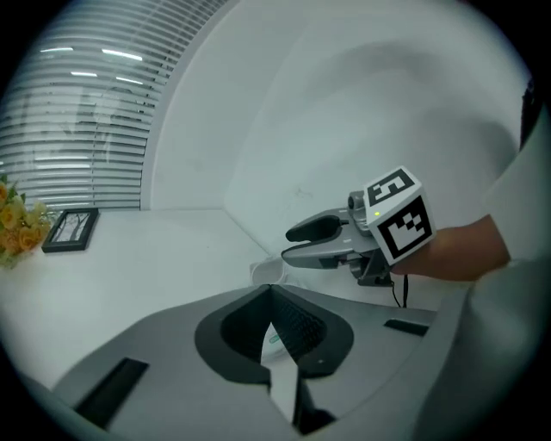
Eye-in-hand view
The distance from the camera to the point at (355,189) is 26.3 cm.
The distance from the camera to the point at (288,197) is 36.6 cm.
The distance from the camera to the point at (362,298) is 23.8 cm.
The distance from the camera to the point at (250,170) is 45.1 cm.
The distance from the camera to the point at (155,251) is 21.9 cm.
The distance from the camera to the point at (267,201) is 41.4 cm.
